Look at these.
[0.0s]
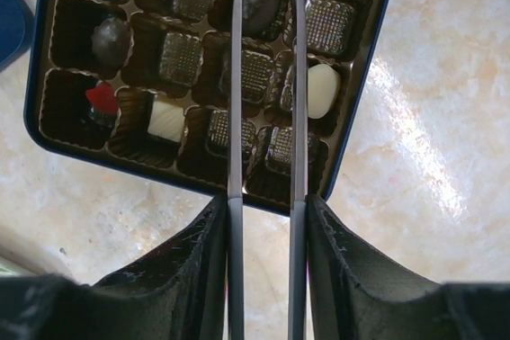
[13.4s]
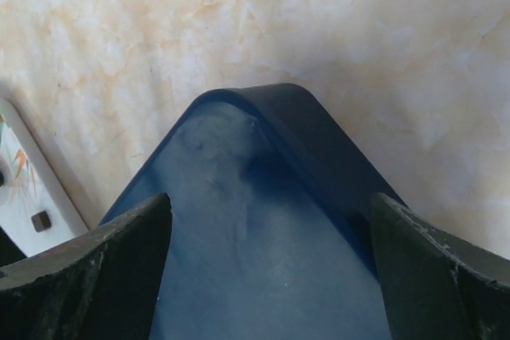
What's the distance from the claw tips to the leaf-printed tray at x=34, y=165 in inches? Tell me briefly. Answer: The distance separating the leaf-printed tray at x=34, y=165 from the fingertips is 11.1 inches.
